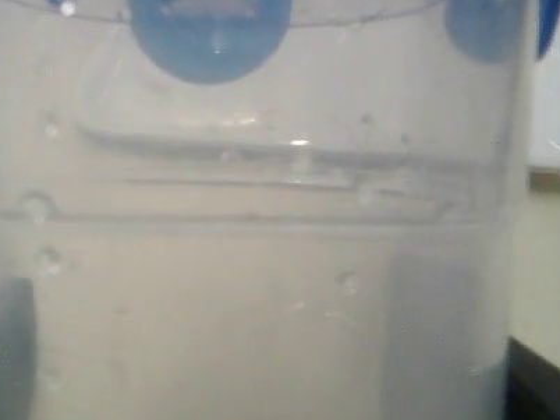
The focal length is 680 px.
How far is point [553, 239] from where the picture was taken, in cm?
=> about 24.6 cm
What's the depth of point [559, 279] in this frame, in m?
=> about 0.233 m
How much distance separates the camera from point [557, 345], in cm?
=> about 21.6 cm
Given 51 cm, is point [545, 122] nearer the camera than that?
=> yes
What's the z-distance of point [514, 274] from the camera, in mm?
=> about 235 mm
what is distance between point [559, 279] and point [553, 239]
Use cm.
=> about 1.8 cm
